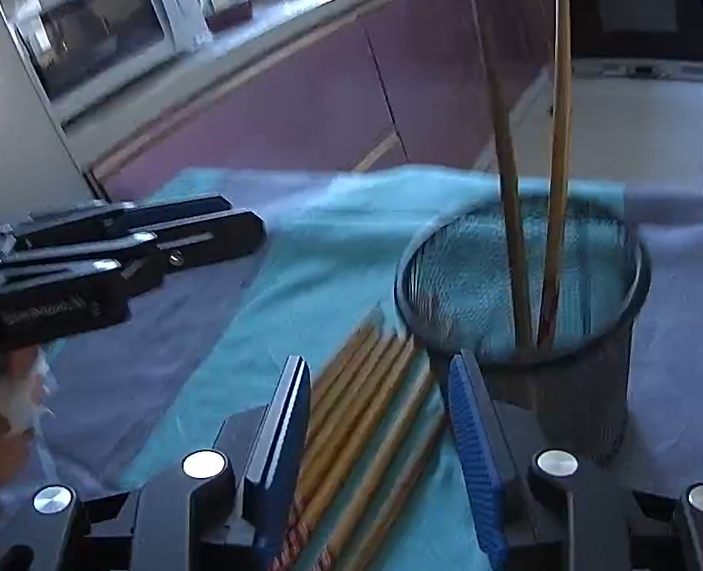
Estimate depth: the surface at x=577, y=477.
I'd estimate 7.0 cm.
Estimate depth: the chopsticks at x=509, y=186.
I'd estimate 18.1 cm.
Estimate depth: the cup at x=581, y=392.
I'd estimate 15.0 cm.
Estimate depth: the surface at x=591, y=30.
I'd estimate 196.2 cm.
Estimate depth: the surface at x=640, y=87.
I'd estimate 190.1 cm.
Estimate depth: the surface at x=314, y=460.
I'd estimate 24.0 cm.
